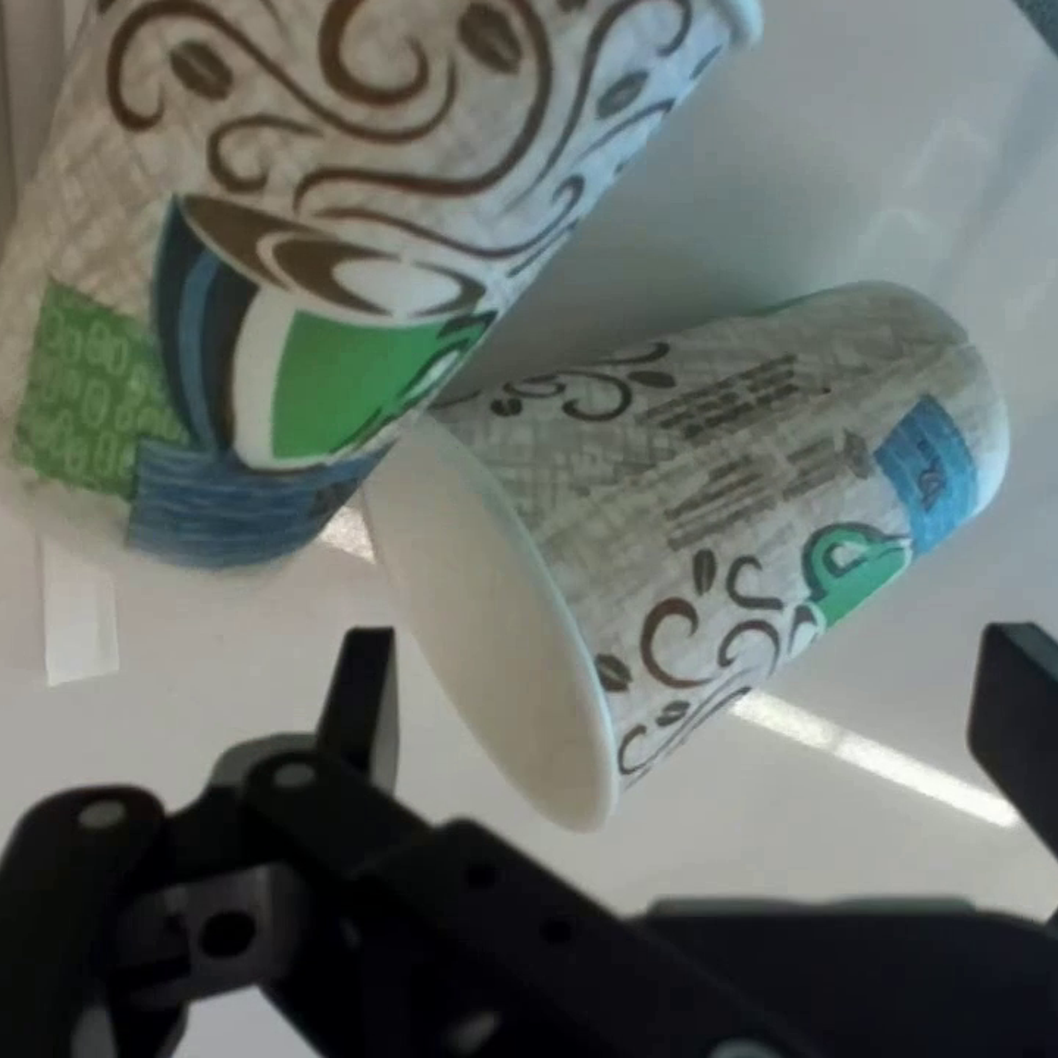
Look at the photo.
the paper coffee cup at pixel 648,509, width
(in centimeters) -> My estimate is 6.6 cm.
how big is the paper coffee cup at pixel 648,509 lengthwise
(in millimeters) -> 124 mm, roughly.
